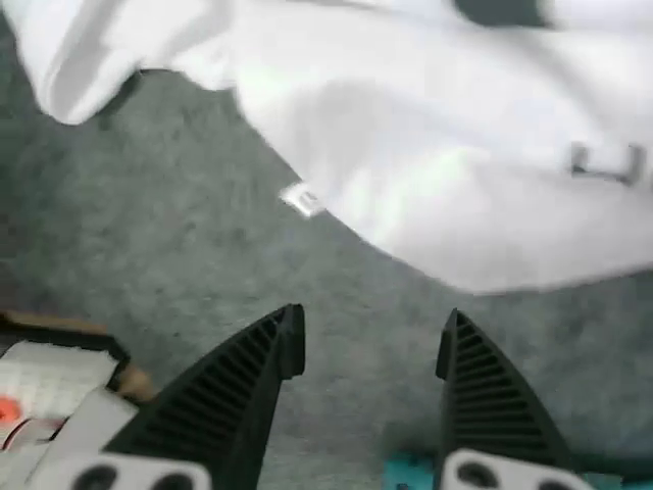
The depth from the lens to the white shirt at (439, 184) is 0.164 meters.
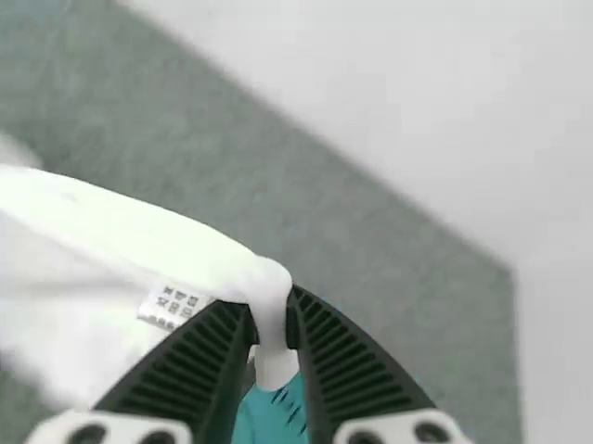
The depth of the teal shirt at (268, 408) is 0.343 meters.
